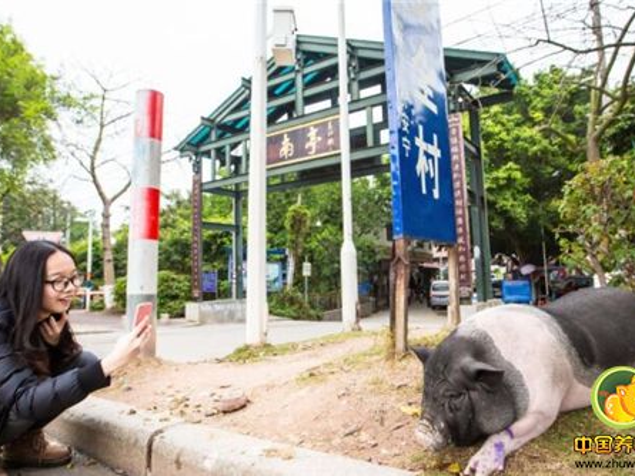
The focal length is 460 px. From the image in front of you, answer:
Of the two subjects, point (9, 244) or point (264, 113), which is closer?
point (264, 113)

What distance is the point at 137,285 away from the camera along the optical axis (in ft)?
11.7

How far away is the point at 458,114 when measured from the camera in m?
8.86

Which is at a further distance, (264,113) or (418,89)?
(264,113)

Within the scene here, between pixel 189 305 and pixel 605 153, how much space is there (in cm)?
1215

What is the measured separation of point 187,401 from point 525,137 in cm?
1918

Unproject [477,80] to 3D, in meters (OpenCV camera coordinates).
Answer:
(3.27, -3.25, 9.79)

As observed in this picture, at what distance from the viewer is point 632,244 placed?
5092 millimetres

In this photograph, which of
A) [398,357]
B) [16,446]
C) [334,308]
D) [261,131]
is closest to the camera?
[16,446]

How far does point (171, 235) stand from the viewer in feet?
66.5

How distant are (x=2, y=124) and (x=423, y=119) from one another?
11864 mm

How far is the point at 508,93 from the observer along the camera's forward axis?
9.64m

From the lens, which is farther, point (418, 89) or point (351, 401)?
point (418, 89)

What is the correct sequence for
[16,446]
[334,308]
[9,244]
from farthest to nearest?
[9,244], [334,308], [16,446]

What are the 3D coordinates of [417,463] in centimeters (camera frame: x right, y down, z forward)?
(37, 84, 174)

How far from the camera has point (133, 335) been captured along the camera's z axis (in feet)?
5.96

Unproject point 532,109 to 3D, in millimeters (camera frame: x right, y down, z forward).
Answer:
(8522, -5142, 19056)

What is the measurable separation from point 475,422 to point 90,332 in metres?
9.25

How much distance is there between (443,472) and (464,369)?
14.4 inches

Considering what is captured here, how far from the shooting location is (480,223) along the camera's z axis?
34.8 feet

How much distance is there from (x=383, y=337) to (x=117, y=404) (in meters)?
2.23

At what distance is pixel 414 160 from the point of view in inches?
123

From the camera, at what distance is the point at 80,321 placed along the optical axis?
43.5 ft
